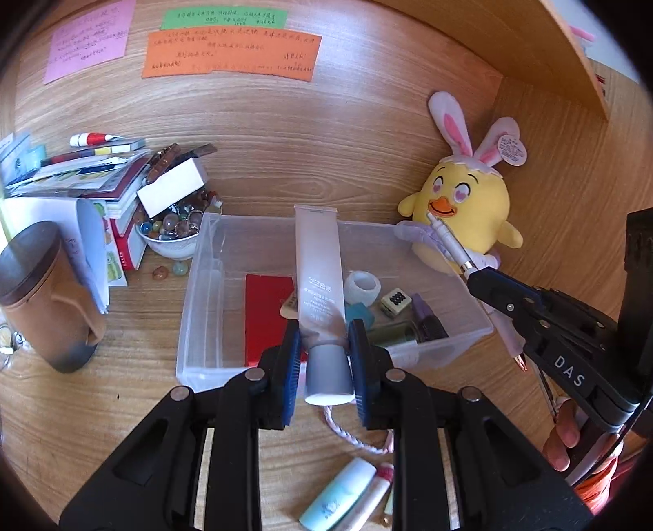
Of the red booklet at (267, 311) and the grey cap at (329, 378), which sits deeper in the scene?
The red booklet, I'd say.
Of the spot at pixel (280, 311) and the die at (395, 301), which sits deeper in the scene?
The die at (395, 301), I'd say.
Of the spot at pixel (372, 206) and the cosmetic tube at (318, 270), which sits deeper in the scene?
The spot at pixel (372, 206), I'd say.
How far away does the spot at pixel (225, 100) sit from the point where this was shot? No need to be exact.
The spot at pixel (225, 100) sits about 23 cm away.
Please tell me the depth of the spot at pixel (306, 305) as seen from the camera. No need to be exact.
It's about 12 cm away.
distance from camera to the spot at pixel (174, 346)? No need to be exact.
Close to 19 cm.
